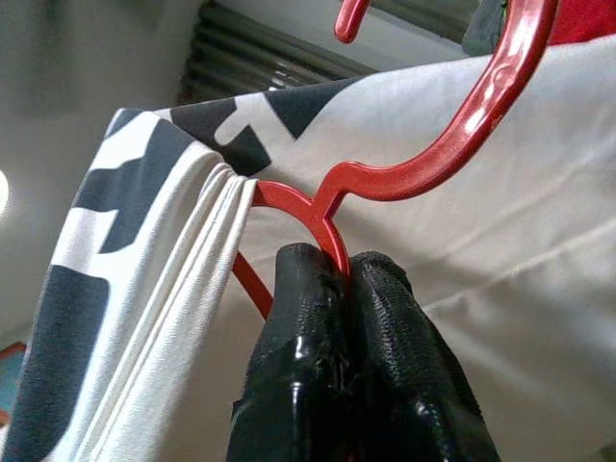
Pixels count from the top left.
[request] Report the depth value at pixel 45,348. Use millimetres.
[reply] Around 147 millimetres.
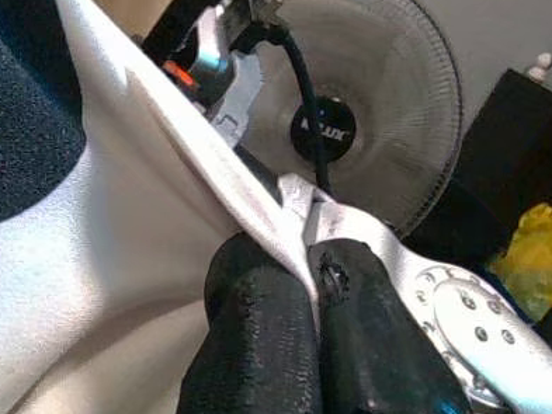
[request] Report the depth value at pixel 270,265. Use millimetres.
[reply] Around 77 millimetres.
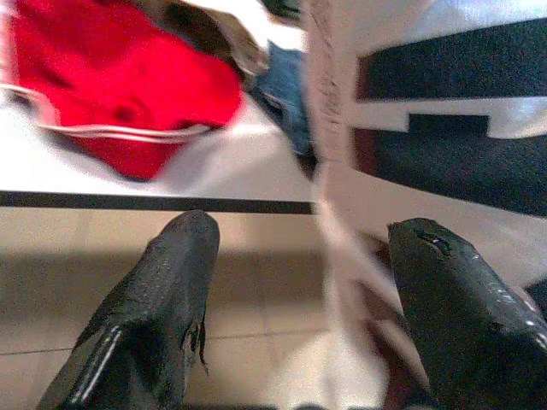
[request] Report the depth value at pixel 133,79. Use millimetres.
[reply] Around 325 millimetres.
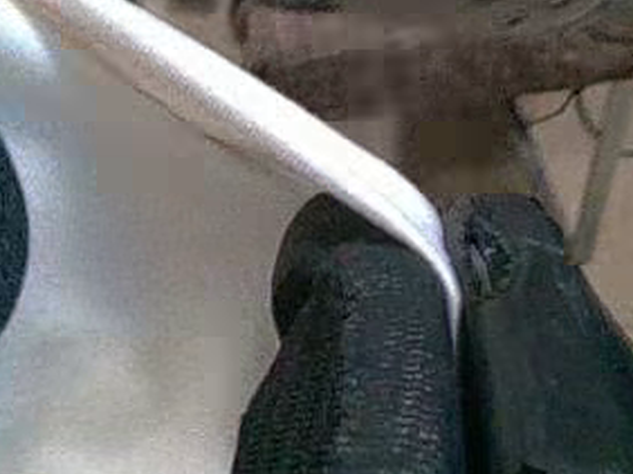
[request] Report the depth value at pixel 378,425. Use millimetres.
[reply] Around 62 millimetres.
